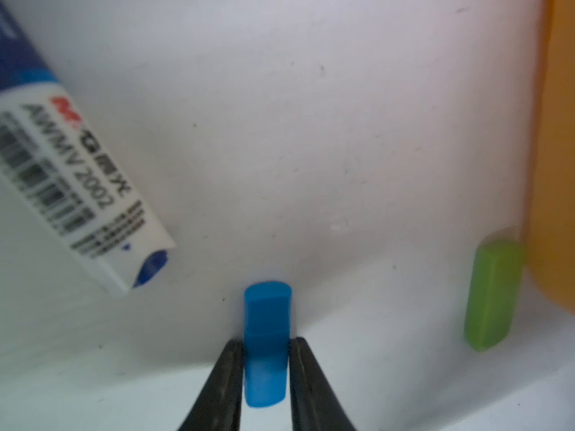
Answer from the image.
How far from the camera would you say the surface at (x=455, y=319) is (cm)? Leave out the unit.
11.7
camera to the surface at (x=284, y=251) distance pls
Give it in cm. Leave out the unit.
7.9
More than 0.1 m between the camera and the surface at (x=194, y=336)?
no
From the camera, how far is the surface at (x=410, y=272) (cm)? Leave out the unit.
9.8
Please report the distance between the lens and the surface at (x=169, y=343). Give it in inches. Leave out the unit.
3.1
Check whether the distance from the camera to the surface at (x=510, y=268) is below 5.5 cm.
no
